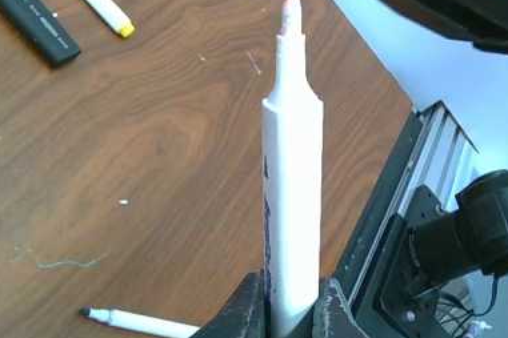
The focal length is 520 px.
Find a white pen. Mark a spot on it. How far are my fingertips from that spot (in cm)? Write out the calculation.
Where the fingertips would meet: pixel (293, 288), depth ≈ 14.8 cm
White pen: pixel (291, 108), depth ≈ 9.9 cm
Forward = object depth − fingertip depth = 9.9 − 14.8 = -4.9 cm
Right of the fingertips ≈ 0.2 cm
Down from the fingertips ≈ -4.2 cm
Total distance = √(forward² + right² + down²) = √((-4.9)² + 0.2² + (-4.2)²) = 6.5 cm
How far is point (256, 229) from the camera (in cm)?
40.3
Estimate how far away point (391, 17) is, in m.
0.71
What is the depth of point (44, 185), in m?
0.30
